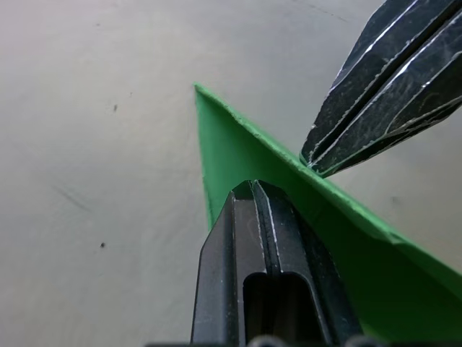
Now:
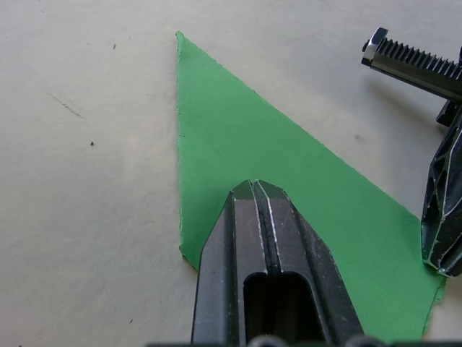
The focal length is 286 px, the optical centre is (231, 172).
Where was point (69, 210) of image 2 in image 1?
[87, 328]
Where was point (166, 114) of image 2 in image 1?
[185, 192]
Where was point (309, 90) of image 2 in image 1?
hidden
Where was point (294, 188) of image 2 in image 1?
hidden
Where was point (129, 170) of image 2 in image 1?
[150, 269]
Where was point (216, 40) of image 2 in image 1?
[232, 87]
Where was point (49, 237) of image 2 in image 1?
out of view
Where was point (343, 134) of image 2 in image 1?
[380, 197]
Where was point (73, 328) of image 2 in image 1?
out of view
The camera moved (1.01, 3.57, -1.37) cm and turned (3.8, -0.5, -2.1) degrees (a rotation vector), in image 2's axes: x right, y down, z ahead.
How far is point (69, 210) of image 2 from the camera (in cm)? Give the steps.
Match in image 1: (87, 328)
Lens distortion: small
With the camera's turn undone = (87, 328) rotated by (-3.8, 0.5, 2.1) degrees = (78, 347)
Shift in y = 347 − 210 = 137 px
Pixels from centre = 347 − 172 = 175 px
Depth = (focal length × move down − pixels from centre × move ahead) / shift = (286 × 3.57 − 175 × (-1.37)) / 137 = (1021.02 − (-239.75)) / 137 = 1260.77 / 137 = 9.2 cm
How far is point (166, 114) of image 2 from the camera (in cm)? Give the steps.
Match in image 1: (185, 192)
Lens distortion: small
With the camera's turn undone = (185, 192) rotated by (-3.8, 0.5, 2.1) degrees = (186, 209)
Shift in y = 209 − 114 = 95 px
Pixels from centre = 209 − 172 = 37 px
Depth = (focal length × move down − pixels from centre × move ahead) / shift = (286 × 3.57 − 37 × (-1.37)) / 95 = (1021.02 − (-50.69)) / 95 = 1071.71 / 95 = 11.3 cm
